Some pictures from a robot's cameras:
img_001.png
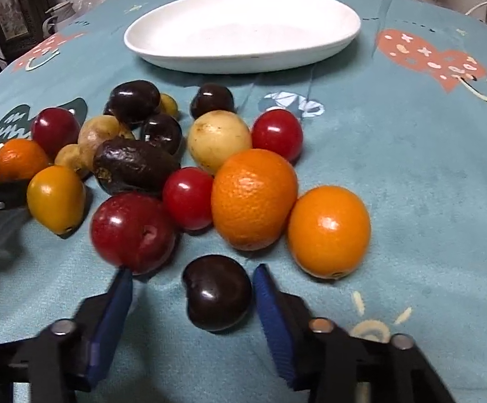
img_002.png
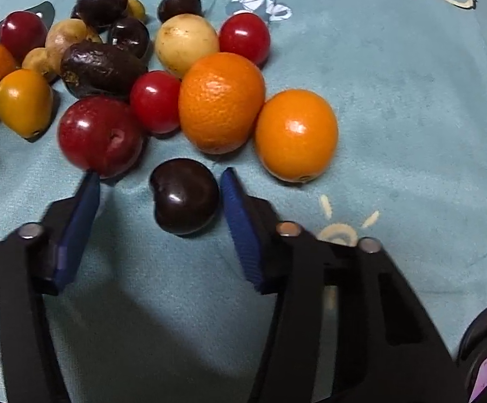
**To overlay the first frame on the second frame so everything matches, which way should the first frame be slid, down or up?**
up

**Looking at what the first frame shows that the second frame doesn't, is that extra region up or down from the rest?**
up

